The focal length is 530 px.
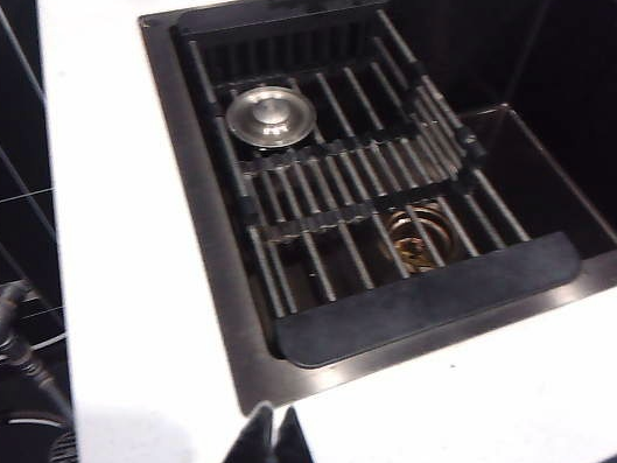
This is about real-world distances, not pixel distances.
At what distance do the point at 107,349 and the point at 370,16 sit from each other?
0.406 meters

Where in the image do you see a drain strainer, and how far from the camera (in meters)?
[416, 243], 0.492 meters

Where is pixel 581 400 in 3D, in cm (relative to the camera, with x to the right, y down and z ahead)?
(15.8, 9.8, 30.5)

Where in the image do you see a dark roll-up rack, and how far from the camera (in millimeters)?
(342, 189), 479 millimeters

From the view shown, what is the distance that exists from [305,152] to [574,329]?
11.07 inches

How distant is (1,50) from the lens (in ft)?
2.005

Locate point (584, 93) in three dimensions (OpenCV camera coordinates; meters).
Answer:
(0.325, -0.162, 0.609)

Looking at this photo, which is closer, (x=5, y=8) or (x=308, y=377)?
(x=308, y=377)

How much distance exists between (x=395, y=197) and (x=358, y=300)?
168mm

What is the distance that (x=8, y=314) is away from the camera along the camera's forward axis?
0.906 meters

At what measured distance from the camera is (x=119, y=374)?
31.2 cm

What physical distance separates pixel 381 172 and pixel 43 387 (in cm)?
88.3

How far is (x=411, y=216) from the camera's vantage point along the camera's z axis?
463 millimetres

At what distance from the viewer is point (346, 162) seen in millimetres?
498

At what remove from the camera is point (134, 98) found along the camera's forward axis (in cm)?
45.0

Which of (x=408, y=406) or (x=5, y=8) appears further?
(x=5, y=8)

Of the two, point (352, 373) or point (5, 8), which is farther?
point (5, 8)

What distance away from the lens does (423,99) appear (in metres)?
0.485

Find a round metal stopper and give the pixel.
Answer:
(268, 116)

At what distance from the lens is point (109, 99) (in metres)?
0.448
